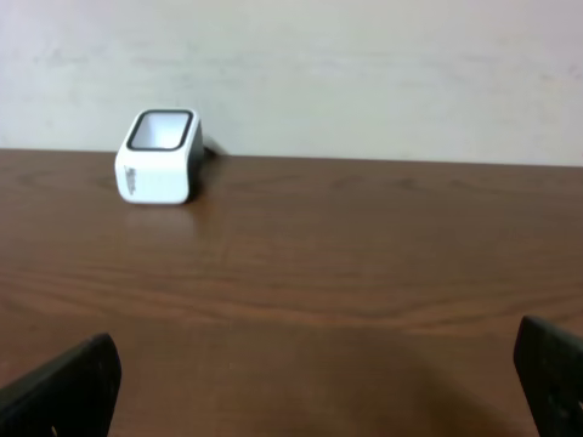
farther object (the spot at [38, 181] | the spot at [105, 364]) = spot at [38, 181]
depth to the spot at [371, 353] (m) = 0.297
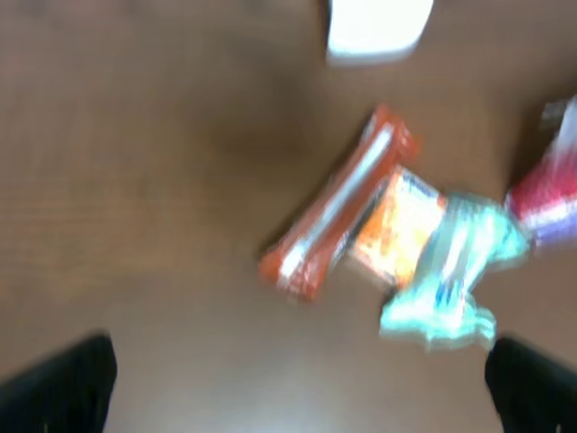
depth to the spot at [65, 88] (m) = 0.335
